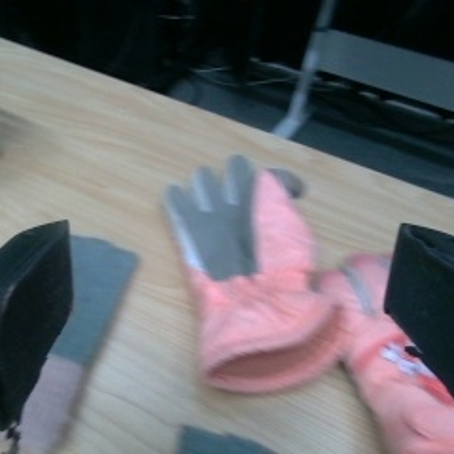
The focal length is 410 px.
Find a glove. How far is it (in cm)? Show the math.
Pixel: (243, 235)
Edges: (193, 287), (313, 261)
Size in the image = √((313 - 193)² + (287 - 261)²) = 123 px
Physical size ≈ 8.7 cm
Depth = focal length · physical size / size in the image = 410 · 8.7 / 123 = 29.0 cm
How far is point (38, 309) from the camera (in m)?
0.076
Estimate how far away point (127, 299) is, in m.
0.300
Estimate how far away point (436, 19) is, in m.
1.432
